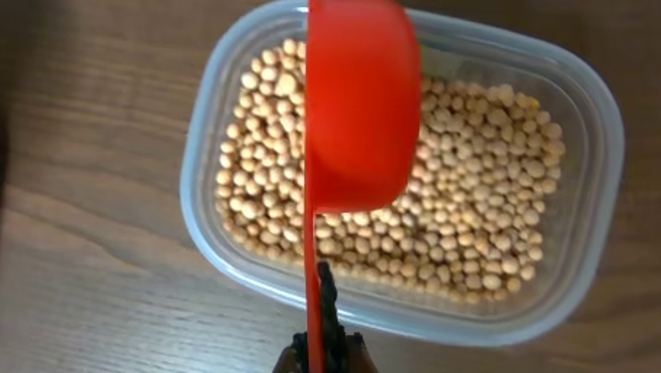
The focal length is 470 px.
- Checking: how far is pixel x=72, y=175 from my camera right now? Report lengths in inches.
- about 10.3 inches
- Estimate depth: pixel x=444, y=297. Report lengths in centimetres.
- about 19.7 centimetres
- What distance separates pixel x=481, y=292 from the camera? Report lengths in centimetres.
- about 19.7 centimetres
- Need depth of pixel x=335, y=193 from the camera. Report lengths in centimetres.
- about 11.5 centimetres
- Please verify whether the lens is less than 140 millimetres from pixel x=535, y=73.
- no
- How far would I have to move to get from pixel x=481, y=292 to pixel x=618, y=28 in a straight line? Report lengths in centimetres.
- about 15.6 centimetres
